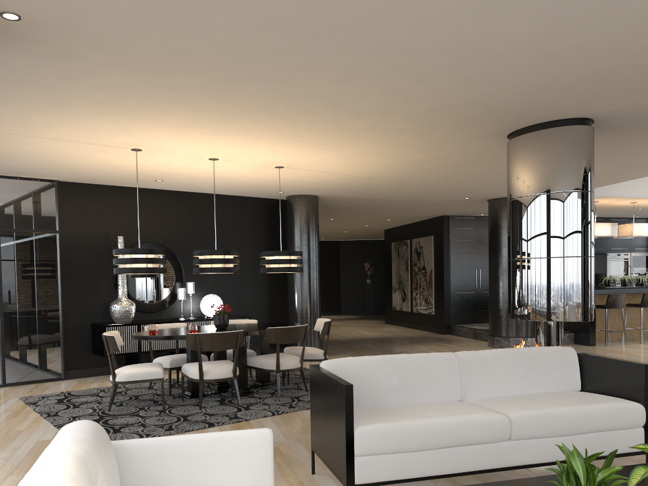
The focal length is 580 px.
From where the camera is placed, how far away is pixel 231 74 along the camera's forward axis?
13.5ft

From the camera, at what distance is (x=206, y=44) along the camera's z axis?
360 cm

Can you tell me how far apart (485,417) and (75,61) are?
11.0 feet

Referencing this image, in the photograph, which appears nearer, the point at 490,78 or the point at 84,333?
the point at 490,78

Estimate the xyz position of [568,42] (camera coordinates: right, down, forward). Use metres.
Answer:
(1.49, -1.21, 3.66)

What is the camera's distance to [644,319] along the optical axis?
11.6 metres

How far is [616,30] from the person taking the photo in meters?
3.50

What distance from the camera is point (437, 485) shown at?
140 inches

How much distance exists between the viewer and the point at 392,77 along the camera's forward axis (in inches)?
166

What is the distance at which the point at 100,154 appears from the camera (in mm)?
6480

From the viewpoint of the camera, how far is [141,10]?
315cm

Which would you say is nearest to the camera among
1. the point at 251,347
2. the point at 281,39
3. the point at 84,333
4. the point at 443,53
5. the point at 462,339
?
the point at 281,39

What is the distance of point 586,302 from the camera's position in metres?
5.26

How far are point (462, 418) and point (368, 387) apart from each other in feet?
2.23

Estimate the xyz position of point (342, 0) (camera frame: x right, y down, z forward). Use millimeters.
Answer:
(92, -1223, 3077)

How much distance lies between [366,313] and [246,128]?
52.1 feet

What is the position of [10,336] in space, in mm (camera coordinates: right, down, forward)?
(-4110, 1227, 7502)

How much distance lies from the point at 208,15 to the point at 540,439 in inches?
120

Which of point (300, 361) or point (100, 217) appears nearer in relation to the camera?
point (300, 361)

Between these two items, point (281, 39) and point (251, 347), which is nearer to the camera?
point (281, 39)

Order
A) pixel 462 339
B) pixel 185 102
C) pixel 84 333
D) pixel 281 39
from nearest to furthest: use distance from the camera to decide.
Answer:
pixel 281 39
pixel 185 102
pixel 84 333
pixel 462 339

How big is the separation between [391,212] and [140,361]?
21.7 feet

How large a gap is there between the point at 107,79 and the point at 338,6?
6.13 ft
